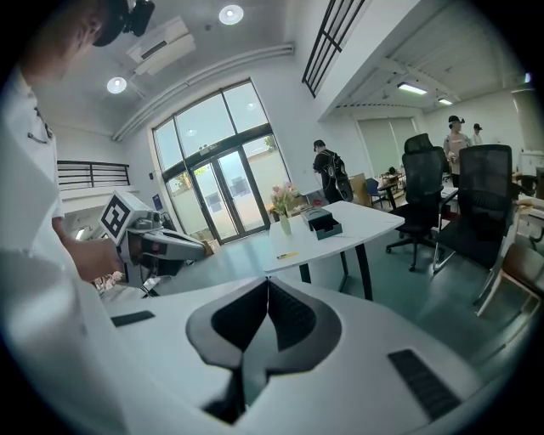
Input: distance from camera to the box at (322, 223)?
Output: ~719 millimetres
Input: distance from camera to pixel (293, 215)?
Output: ~2566 millimetres
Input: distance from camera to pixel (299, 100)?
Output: ~2717 millimetres
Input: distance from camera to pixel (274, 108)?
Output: ~2801 millimetres
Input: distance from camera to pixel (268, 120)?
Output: ~3009 millimetres
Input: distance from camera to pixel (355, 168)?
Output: ~3129 millimetres
